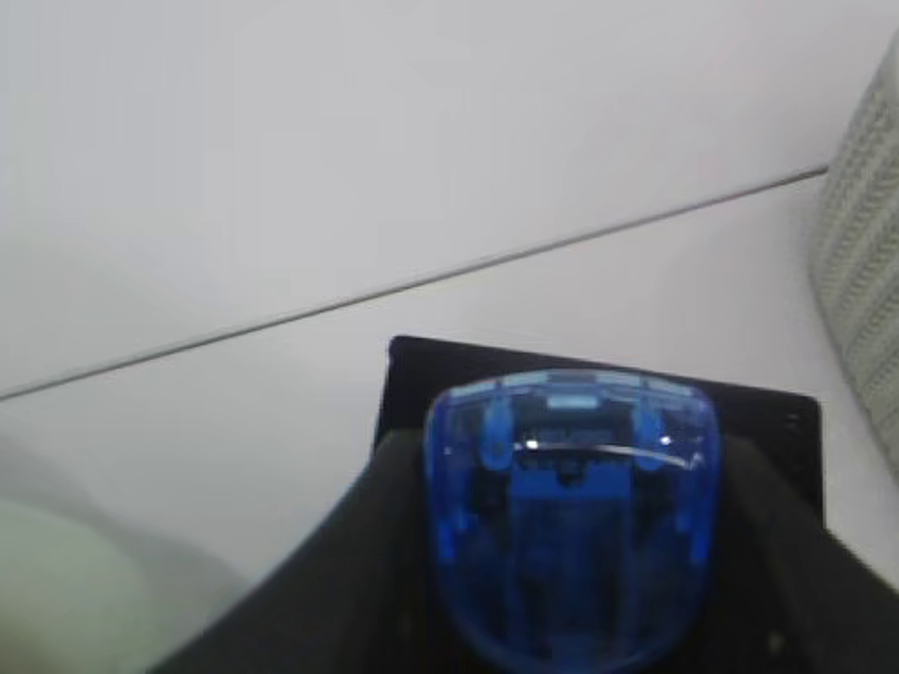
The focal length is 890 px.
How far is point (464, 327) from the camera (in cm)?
25.8
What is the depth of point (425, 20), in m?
0.302
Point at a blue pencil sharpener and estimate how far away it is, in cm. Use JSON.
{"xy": [569, 524], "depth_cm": 10.0}
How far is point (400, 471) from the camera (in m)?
0.106
